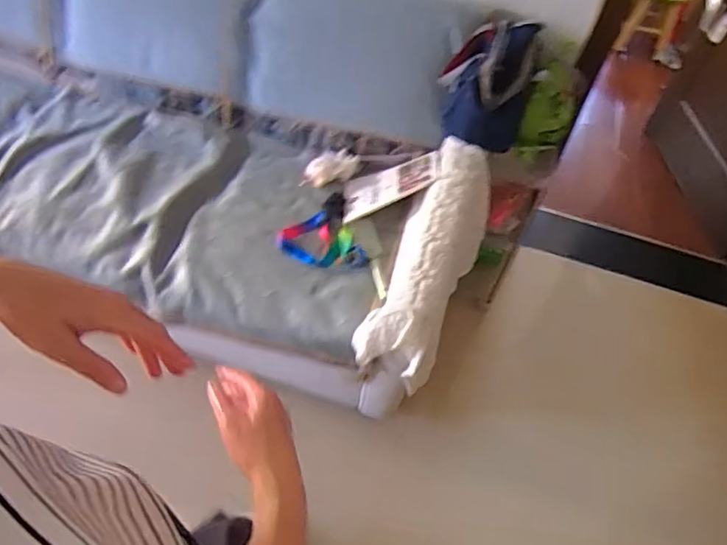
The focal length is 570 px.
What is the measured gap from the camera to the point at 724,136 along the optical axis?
2.299 meters

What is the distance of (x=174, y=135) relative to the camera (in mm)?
1633

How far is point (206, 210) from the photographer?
57.84 inches

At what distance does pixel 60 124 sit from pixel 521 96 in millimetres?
1359

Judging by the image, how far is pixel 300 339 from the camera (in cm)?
133.4

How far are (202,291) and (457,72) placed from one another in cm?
82.6

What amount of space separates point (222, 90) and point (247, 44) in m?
0.177

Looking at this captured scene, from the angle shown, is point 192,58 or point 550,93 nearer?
point 550,93

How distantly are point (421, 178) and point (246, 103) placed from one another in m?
0.621

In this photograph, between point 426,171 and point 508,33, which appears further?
point 426,171

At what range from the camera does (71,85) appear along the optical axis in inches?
70.43

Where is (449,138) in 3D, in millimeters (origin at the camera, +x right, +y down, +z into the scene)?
(227, -353, 1494)

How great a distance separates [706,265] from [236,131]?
1.734 metres

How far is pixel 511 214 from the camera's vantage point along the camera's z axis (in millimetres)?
1668

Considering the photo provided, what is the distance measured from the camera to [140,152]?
163.8 centimetres

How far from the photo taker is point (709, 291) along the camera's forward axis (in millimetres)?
2052

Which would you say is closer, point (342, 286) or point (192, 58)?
point (342, 286)

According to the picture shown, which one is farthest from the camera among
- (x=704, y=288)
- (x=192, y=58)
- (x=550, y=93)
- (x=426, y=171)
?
(x=704, y=288)

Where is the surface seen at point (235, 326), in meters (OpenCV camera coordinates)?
(-0.310, 0.131, 1.375)

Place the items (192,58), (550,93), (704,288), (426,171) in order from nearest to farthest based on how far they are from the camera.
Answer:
(550,93), (426,171), (192,58), (704,288)

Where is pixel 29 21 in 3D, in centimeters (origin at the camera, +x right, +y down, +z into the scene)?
(-101.4, -76.2, 172.8)

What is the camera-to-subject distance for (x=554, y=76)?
4.430 ft

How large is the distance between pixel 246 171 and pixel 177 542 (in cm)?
124.3
